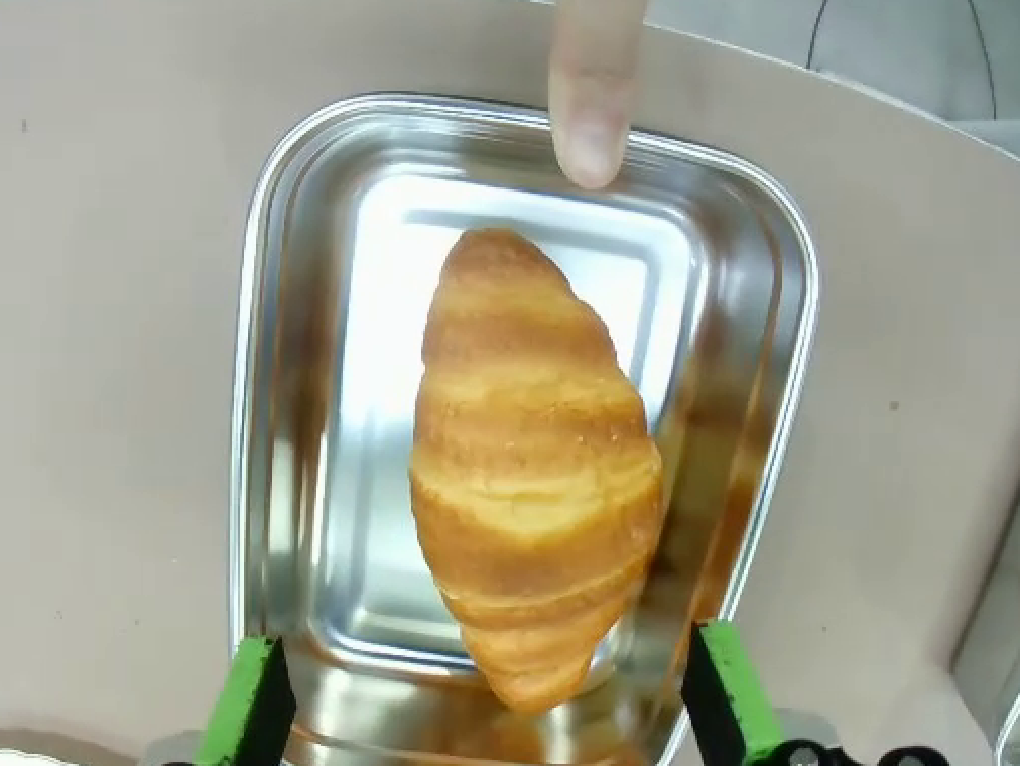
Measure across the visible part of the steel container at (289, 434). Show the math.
Physical span ≈ 12.9 cm
Edge pixels: (233, 418), (769, 501)
Span in the image = √((769 - 233)² + (501 - 418)²) = 542 px
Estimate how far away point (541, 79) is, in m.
0.182
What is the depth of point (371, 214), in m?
0.194
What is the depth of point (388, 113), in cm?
13.9
